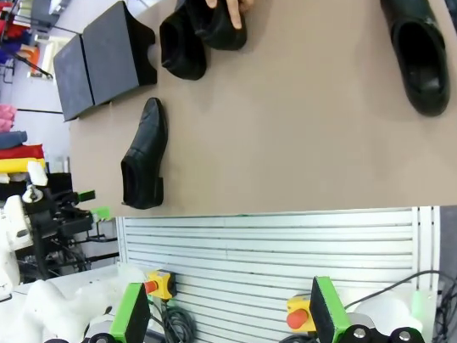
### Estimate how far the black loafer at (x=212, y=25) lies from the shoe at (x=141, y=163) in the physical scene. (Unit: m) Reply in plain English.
About 0.337 meters apart.

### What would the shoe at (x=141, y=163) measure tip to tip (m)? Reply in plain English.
I make the shoe at (x=141, y=163) about 0.267 meters.

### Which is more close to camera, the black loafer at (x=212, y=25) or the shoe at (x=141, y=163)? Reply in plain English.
The black loafer.

